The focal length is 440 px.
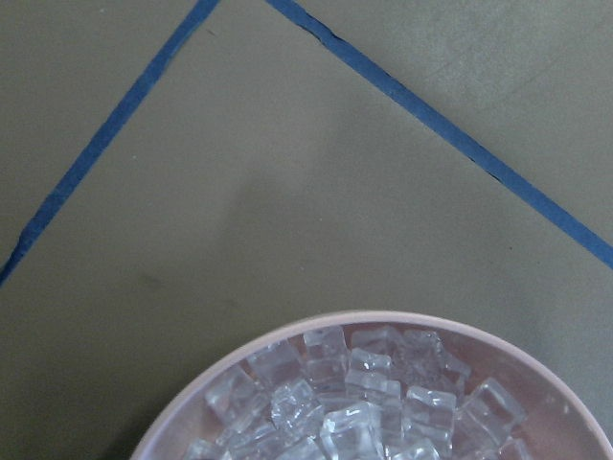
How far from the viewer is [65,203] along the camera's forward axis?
0.831 feet

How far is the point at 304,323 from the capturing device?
0.16 metres

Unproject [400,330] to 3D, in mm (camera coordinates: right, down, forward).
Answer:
(43, 47, 206)

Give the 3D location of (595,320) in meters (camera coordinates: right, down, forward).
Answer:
(0.172, 0.055, 0.264)

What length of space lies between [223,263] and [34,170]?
0.394 feet

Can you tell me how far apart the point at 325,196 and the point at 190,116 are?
0.09 meters

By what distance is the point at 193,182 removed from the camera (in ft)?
0.84

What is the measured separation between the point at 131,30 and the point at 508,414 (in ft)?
0.93

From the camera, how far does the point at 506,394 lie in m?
0.21

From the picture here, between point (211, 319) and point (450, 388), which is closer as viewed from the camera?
point (450, 388)

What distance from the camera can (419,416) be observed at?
8.09 inches

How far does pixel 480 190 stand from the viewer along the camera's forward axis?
0.852 ft

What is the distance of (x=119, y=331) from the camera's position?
256 millimetres

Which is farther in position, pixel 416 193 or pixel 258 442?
pixel 416 193

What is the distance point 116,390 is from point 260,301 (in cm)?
9.8

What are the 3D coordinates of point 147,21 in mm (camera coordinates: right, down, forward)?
(-91, -118, 251)

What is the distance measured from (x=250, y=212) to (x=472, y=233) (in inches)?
5.15

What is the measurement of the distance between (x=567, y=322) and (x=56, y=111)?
12.70 inches

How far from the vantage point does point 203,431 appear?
0.22 metres

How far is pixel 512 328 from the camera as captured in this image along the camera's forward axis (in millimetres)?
263
